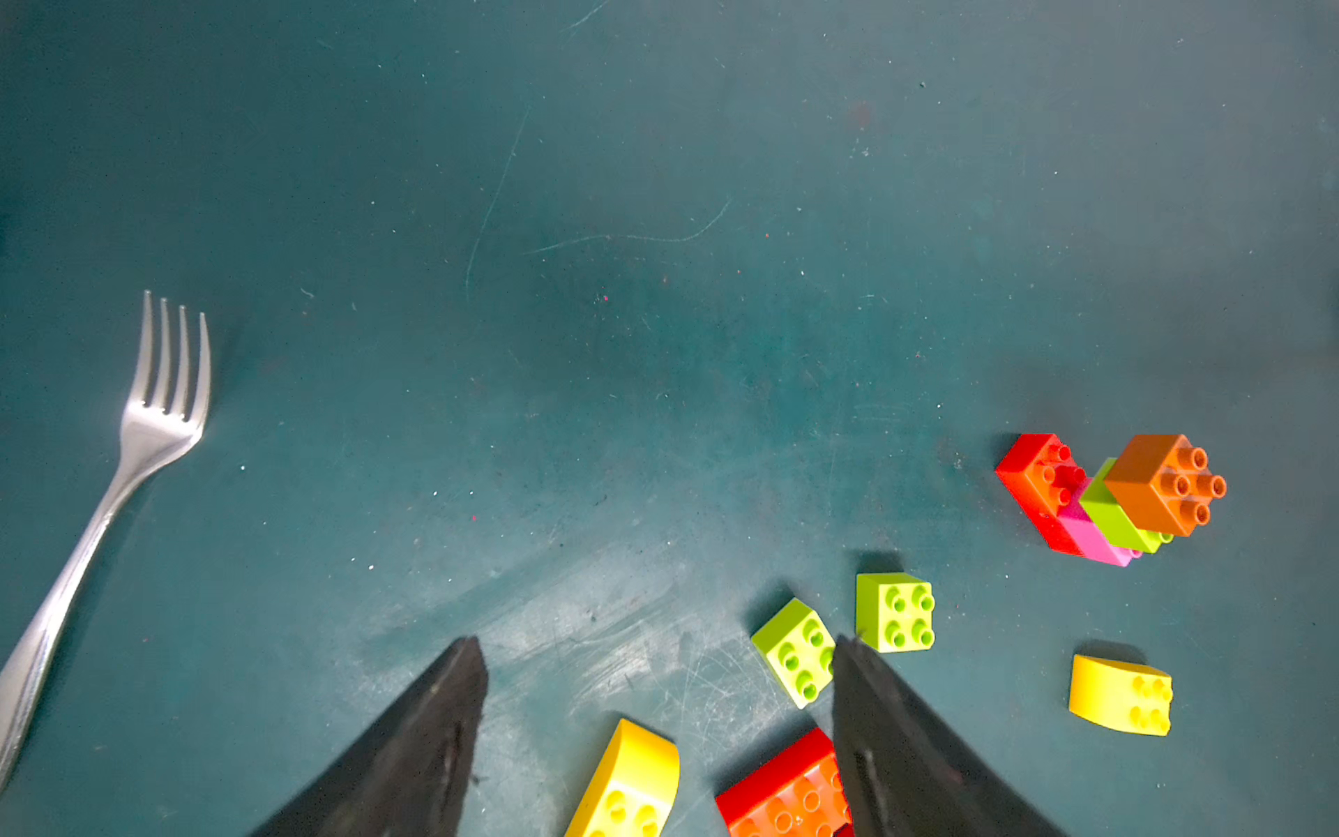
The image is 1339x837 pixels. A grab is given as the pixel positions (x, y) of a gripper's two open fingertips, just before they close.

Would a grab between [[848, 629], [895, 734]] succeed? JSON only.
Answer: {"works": false, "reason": "misses"}

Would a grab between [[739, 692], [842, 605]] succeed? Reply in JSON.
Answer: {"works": true}

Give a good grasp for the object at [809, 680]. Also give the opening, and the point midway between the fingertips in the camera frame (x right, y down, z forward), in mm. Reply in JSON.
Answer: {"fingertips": [[761, 702], [829, 598]], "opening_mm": 59, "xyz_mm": [67, 115, 237]}

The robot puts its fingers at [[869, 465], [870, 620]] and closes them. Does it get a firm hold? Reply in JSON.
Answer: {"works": false, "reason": "finger_hits_object"}

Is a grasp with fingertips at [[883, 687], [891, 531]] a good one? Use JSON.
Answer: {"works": true}

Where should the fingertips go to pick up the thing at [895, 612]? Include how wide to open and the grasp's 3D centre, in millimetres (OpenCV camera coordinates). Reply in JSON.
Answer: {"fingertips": [[872, 684], [918, 541]], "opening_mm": 75, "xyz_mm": [125, 102, 250]}

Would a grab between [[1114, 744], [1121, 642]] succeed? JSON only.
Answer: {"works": true}

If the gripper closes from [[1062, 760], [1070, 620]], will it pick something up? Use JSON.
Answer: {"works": false, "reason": "misses"}

